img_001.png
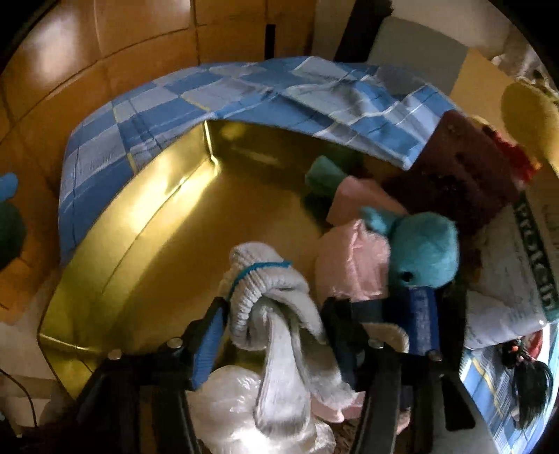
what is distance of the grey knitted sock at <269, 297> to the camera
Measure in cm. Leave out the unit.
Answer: 10.6
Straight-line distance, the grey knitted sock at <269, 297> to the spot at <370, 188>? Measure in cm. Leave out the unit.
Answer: 12.2
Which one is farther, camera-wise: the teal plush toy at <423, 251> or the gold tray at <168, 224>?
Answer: gold tray
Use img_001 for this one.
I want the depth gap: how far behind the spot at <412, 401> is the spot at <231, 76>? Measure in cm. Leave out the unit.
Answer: 37.4
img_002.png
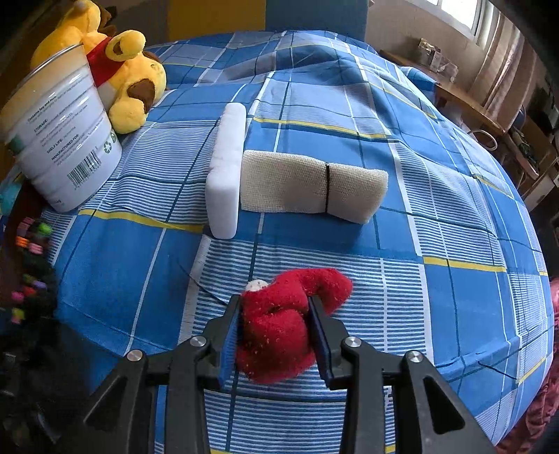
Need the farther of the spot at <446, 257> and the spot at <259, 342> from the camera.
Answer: spot at <446, 257>
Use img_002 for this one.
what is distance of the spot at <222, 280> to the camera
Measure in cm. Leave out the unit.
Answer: 13.9
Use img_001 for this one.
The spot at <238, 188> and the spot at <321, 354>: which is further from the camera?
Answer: spot at <238, 188>
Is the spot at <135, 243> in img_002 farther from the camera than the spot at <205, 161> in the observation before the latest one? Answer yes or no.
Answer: no
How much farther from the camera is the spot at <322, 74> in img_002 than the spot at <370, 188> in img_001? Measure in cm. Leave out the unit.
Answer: 13.5
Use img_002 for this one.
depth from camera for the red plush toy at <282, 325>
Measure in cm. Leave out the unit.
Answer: 9.6
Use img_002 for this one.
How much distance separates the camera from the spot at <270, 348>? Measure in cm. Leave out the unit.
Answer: 9.2
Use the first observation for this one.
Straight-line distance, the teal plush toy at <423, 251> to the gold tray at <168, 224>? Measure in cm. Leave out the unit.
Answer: 21.0
